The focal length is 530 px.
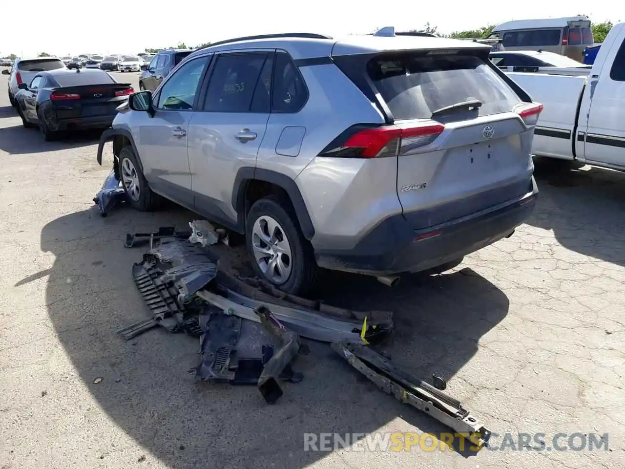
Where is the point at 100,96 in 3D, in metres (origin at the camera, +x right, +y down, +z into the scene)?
(-4.42, -2.87, 11.15)

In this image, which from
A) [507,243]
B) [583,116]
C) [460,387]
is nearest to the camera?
[460,387]

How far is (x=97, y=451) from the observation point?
8.91ft

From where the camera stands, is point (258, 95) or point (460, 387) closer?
point (460, 387)

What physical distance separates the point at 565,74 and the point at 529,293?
15.3 feet

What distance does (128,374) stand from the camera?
10.9ft

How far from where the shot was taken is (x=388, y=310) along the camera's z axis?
4.00m

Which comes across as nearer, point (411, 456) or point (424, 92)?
point (411, 456)

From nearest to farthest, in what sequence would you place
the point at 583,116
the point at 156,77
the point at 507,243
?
the point at 507,243 < the point at 583,116 < the point at 156,77

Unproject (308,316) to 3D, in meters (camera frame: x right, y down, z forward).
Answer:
(-0.03, 0.56, 3.64)

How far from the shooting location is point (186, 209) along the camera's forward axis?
257 inches

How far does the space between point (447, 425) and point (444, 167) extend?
4.96 feet

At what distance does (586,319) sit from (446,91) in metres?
1.92

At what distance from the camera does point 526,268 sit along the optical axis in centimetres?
468

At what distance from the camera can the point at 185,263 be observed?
14.7 feet

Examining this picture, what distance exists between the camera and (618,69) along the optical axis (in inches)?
238

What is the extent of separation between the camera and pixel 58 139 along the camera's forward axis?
1204 cm

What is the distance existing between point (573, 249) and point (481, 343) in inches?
82.8

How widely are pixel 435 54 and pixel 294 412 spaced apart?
7.96 feet

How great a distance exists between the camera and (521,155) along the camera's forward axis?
385cm

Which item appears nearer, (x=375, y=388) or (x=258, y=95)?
(x=375, y=388)

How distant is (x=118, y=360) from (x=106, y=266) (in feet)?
5.39

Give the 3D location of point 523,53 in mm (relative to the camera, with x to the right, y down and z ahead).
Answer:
(3900, -3350, 9867)
